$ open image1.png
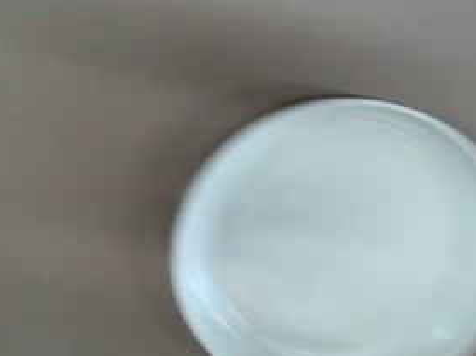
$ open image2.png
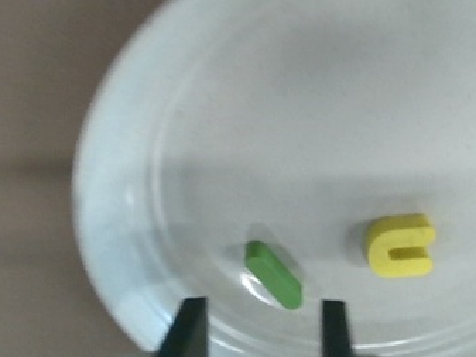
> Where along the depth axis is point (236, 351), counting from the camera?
about 224 mm
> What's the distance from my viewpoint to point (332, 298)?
about 217 mm
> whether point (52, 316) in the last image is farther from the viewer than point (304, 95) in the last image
yes
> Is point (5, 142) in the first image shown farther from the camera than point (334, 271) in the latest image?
yes
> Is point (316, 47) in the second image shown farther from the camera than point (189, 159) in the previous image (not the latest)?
no
